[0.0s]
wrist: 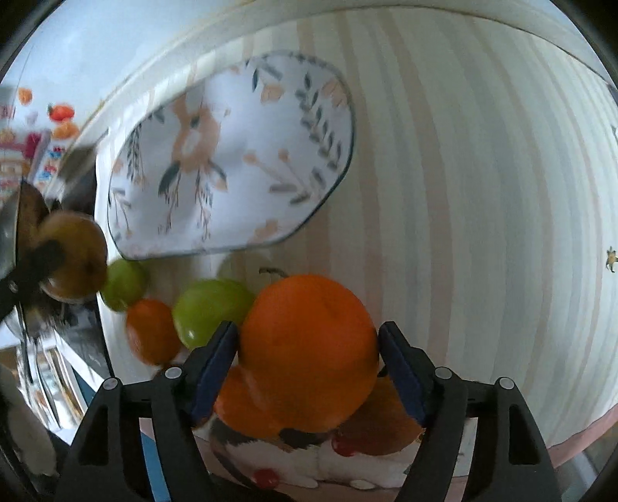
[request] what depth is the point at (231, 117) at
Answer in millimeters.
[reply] 162
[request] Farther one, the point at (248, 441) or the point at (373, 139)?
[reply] point at (248, 441)
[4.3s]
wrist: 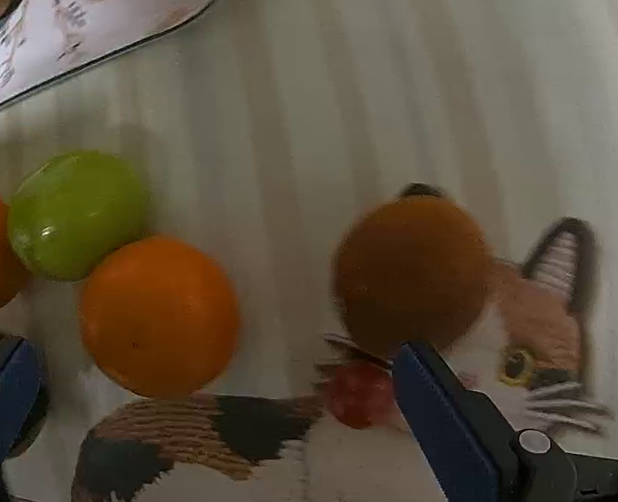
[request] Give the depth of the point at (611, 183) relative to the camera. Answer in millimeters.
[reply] 169
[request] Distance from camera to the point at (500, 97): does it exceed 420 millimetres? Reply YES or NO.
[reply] NO.
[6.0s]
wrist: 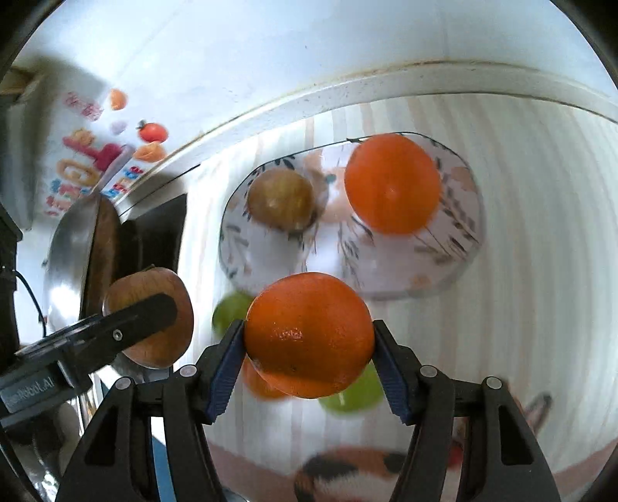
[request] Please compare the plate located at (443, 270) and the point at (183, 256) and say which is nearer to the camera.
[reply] plate located at (443, 270)
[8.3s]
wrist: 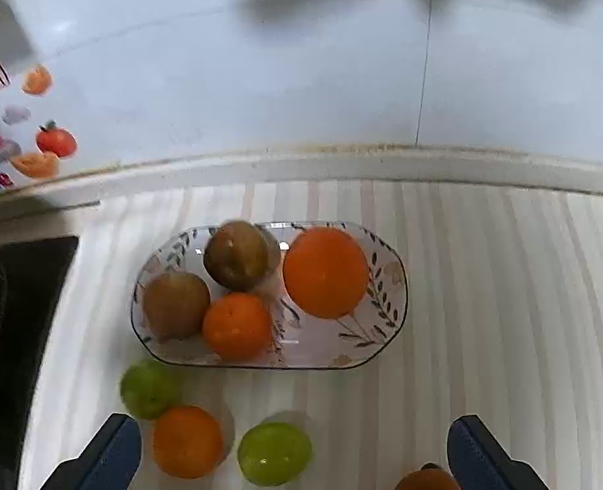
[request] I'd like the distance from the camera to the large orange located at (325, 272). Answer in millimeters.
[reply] 339
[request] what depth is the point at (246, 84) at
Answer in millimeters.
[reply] 399
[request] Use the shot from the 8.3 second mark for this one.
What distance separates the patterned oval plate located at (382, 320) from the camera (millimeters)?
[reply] 371
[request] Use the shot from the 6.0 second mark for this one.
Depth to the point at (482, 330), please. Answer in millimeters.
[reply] 160
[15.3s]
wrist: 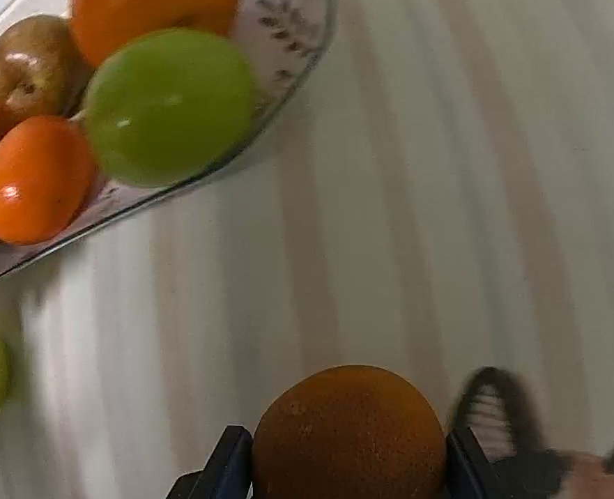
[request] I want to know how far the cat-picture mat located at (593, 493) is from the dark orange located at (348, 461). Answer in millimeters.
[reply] 96
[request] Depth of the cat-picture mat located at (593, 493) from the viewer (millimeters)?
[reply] 104
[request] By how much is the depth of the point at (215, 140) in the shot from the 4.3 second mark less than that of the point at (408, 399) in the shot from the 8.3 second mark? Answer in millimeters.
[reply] 142
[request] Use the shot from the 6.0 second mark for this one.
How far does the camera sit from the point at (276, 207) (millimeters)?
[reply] 203
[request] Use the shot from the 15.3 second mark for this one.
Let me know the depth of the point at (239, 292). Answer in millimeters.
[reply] 164
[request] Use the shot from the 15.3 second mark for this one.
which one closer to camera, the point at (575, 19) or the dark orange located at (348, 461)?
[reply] dark orange located at (348, 461)
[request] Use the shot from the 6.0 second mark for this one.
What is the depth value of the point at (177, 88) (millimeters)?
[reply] 220
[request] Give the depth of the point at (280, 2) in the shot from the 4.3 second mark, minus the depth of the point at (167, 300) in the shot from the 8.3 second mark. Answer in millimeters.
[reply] -156
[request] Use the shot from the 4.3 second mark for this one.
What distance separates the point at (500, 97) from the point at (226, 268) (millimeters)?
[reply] 137
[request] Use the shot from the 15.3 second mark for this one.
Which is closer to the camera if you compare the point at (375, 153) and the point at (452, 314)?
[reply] point at (452, 314)
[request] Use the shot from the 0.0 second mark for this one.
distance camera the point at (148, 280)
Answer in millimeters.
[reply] 212
